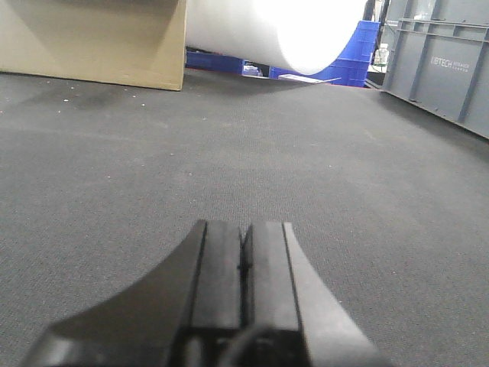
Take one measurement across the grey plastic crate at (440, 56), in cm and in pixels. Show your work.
Actual span ~ 22.6 cm
Endpoints: (435, 113), (444, 23)
Apparent span = sqrt((444 - 435)**2 + (113 - 23)**2) = 90 px
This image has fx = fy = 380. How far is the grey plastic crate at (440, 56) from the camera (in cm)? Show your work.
Distance from the camera = focal length * actual span / apparent span = 380 * 22.6 / 90 = 95.4 cm
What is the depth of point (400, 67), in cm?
113.8
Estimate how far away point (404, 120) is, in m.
0.91
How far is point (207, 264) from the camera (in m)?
0.09
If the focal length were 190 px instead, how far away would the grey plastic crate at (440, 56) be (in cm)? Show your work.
Distance from the camera = focal length * actual span / apparent span = 190 * 22.6 / 90 = 47.7 cm
